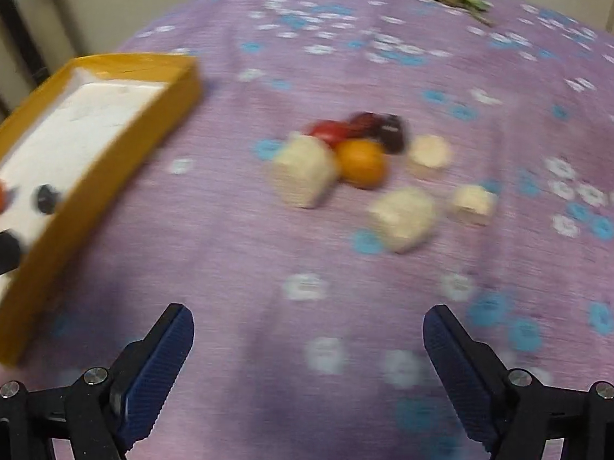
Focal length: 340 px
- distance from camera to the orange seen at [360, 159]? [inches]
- 7.6 in
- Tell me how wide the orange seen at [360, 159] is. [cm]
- 2.9 cm
